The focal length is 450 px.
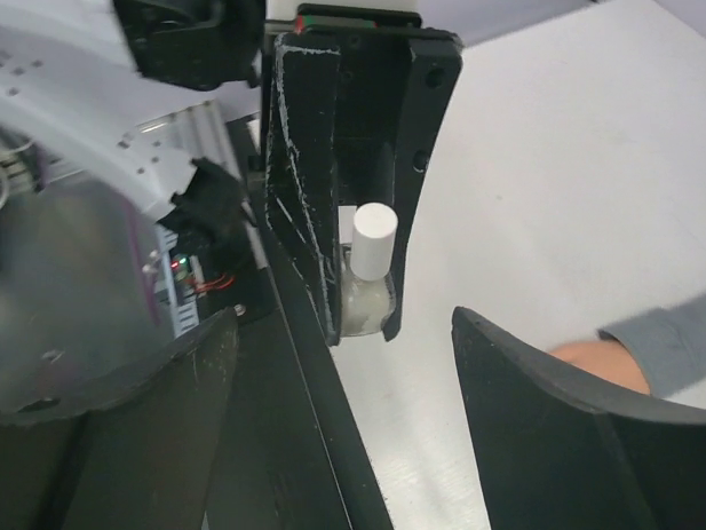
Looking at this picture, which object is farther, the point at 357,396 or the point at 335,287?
the point at 357,396

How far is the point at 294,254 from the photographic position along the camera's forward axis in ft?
0.714

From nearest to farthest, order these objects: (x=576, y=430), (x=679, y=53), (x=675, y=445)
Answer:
(x=675, y=445) < (x=576, y=430) < (x=679, y=53)

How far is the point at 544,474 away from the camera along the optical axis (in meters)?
0.082

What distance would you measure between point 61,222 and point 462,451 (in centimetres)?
61.6

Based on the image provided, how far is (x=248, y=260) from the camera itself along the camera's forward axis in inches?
22.15

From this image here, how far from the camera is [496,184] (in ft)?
1.928

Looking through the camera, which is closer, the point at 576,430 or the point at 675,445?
the point at 675,445

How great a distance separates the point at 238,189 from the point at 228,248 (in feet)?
0.311

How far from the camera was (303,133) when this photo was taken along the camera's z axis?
165 mm

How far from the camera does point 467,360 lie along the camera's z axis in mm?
131

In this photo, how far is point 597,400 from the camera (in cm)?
7.5

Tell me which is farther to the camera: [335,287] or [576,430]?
[335,287]

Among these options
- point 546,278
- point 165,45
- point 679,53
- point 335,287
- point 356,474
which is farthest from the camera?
point 679,53

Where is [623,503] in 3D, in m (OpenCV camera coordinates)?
(0.038, 0.034, 0.063)

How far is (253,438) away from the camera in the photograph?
461mm

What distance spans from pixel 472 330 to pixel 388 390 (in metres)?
0.365

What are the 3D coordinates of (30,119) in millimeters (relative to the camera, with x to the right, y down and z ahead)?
(-264, -119, 360)

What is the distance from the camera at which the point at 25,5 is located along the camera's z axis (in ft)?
0.848

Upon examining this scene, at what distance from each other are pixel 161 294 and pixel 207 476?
1.611 ft

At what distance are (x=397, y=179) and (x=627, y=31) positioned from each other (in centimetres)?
75.8

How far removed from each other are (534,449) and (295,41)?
13.8 cm

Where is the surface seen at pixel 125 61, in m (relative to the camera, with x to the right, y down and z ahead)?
(-0.136, -0.121, 0.263)
